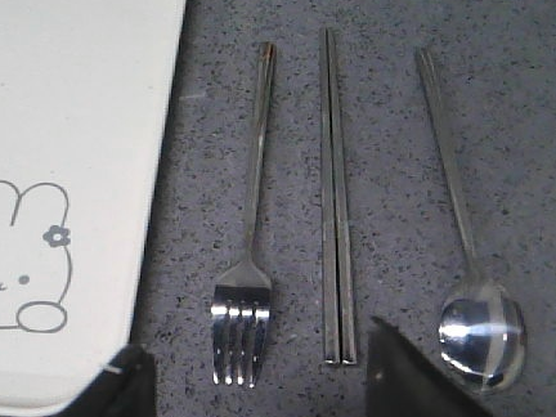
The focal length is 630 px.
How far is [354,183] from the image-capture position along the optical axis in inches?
12.10

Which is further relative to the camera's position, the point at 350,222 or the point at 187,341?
the point at 350,222

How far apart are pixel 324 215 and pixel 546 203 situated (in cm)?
10.7

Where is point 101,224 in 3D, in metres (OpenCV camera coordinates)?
(-0.080, 0.007, 0.285)

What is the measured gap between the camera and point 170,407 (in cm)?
25.1

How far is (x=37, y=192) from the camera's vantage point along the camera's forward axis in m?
0.290

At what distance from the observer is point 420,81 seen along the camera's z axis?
1.119 feet

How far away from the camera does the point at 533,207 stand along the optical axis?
30.8cm

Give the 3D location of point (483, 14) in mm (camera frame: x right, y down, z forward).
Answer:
(116, -109, 367)

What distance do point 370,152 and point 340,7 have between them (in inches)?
3.88

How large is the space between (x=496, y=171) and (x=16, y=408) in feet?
0.786

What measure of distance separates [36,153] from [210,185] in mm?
85

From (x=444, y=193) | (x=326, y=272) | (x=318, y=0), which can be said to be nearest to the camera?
(x=326, y=272)

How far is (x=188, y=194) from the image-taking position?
0.297m

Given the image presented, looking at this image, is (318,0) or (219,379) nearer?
(219,379)

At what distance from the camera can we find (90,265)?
275 mm

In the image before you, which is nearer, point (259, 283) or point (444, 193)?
point (259, 283)

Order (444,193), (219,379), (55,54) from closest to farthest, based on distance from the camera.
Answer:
(219,379) → (444,193) → (55,54)

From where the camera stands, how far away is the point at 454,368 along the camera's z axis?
0.267 metres

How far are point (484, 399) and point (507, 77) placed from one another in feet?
0.569

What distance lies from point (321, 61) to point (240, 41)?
0.046 meters

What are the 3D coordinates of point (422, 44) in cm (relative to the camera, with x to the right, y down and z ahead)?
(7.9, -9.0, 35.3)

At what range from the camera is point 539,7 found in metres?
0.373
